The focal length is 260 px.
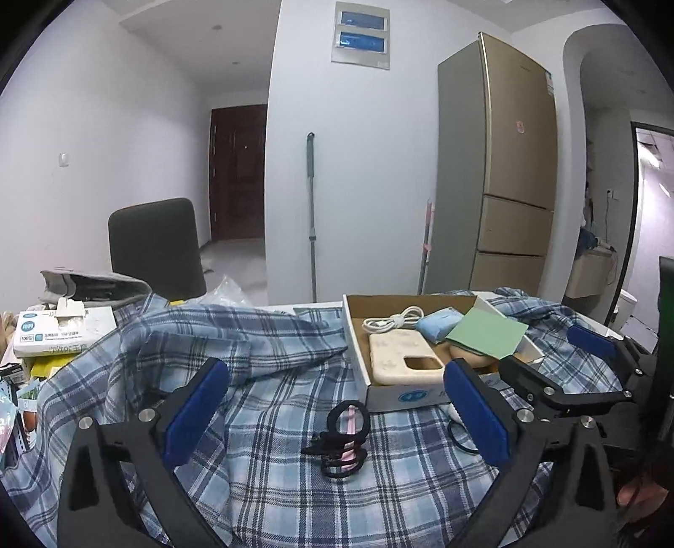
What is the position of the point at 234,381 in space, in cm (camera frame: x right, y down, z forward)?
(-9.9, 9.3, 22.5)

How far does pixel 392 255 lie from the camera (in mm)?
1469

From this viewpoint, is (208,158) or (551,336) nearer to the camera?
(551,336)

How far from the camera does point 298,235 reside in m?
1.355

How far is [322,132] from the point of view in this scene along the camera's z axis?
3.846 ft

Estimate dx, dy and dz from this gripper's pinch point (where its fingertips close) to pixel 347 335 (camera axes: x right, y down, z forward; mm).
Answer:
(14, 27, 182)

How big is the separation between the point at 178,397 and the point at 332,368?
0.769ft

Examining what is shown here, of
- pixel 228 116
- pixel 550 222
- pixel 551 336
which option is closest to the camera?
pixel 551 336

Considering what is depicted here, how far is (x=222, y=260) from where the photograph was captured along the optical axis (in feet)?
9.897

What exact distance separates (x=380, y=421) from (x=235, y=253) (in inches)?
133.81

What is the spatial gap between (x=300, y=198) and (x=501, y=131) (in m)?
1.036

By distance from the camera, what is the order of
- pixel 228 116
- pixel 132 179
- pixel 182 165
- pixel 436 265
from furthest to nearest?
pixel 228 116, pixel 182 165, pixel 132 179, pixel 436 265

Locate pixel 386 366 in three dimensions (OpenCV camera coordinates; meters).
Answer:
(0.046, 0.076, 0.232)

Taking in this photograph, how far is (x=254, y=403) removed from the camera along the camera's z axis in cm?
22.8

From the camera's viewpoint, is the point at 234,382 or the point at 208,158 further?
the point at 208,158

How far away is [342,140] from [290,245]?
63.2 cm

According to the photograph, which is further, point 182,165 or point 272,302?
point 182,165

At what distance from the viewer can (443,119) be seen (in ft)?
3.729

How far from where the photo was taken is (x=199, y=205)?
318.7 centimetres

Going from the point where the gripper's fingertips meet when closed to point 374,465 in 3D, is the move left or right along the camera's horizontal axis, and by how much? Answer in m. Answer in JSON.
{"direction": "right", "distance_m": 0.031}

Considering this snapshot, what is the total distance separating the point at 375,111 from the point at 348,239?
737 millimetres

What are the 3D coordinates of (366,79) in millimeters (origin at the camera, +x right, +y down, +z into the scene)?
(160, -1107, 1072)

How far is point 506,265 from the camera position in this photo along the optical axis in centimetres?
103.5

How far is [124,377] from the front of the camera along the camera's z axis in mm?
150

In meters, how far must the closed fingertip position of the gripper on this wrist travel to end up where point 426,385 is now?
0.129

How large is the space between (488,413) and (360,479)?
0.149 m

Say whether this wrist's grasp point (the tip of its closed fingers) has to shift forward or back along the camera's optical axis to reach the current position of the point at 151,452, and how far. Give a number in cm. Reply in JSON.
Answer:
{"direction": "back", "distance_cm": 8.5}
